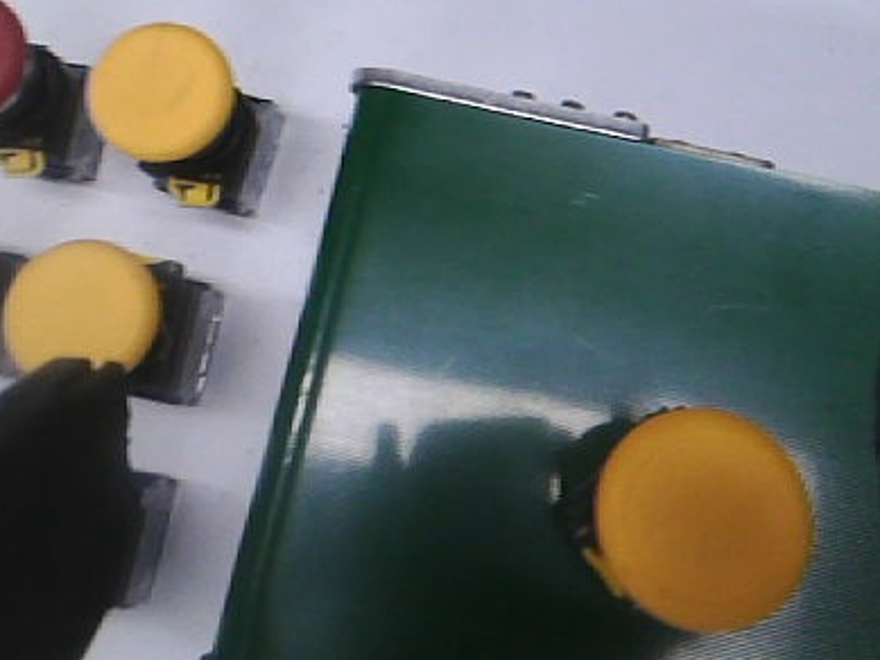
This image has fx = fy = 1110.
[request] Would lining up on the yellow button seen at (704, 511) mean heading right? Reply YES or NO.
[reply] YES
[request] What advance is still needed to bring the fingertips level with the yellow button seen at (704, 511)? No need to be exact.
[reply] Estimated 0.06 m.
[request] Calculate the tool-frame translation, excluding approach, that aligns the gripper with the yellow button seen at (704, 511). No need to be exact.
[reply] It's 0.04 m to the right and 0.05 m down.
